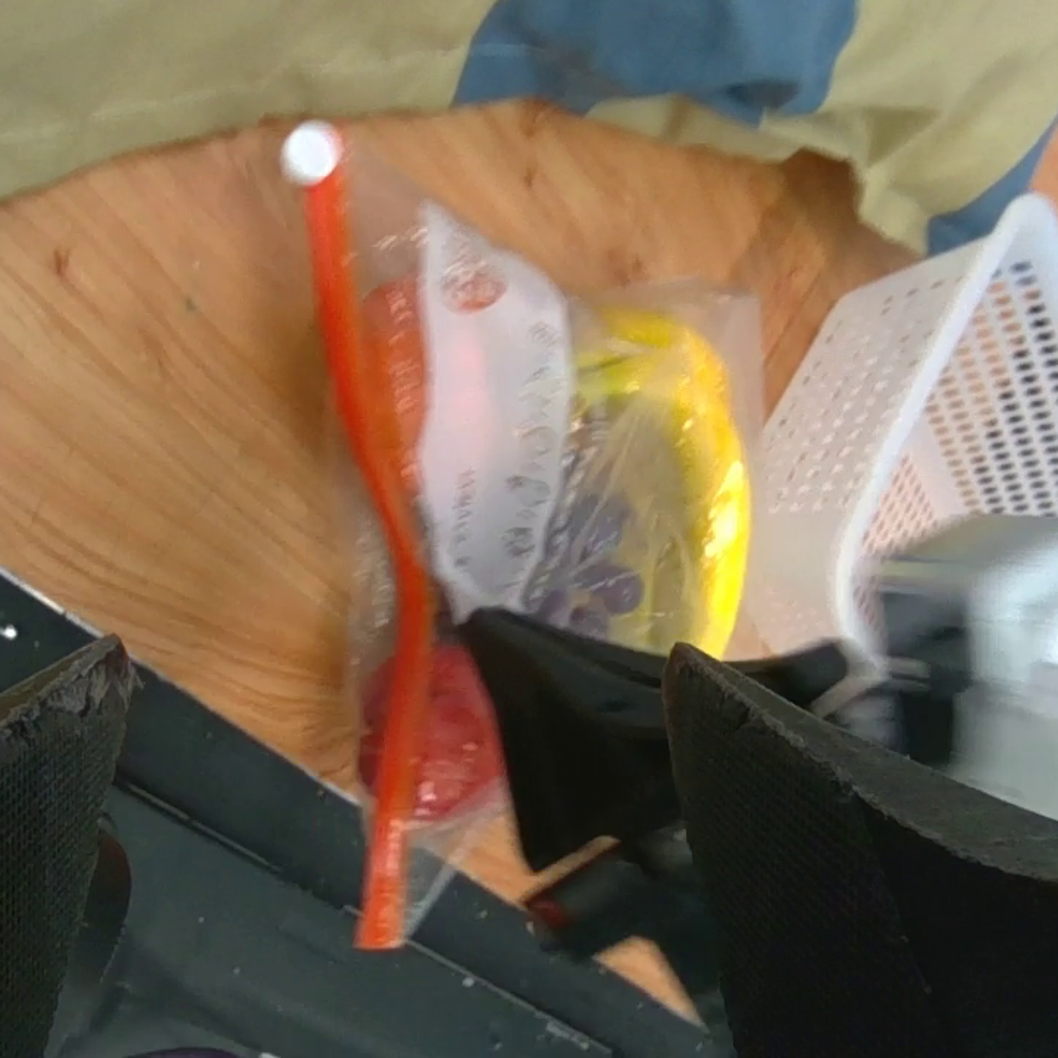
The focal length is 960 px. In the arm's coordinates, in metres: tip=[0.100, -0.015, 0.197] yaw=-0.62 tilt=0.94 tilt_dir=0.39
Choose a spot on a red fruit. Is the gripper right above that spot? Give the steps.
Red fruit: at (462, 773)
Where the gripper would land: (36, 533)
Gap right in the image: about 0.113 m
Gap up in the image: about -0.079 m
Image right, in the arm's axes = (cos(yaw), sin(yaw)) = (cos(-0.62), sin(-0.62)) = (0.814, -0.581)
Image up, in the arm's axes = (-sin(yaw), cos(yaw)) = (0.581, 0.814)
Move = gap right * image right + gap up * image up = 0.113 * (0.814, -0.581) + (-0.079) * (0.581, 0.814) = (0.046, -0.130) m
Goal = tip + move = (0.100, -0.015) + (0.046, -0.130) = (0.146, -0.145) m
Length of the move = sqrt(0.046^2 + (-0.130)^2) = 0.138 m
Lined up (within 0.02 m)? 0.138 >= 0.02, so no
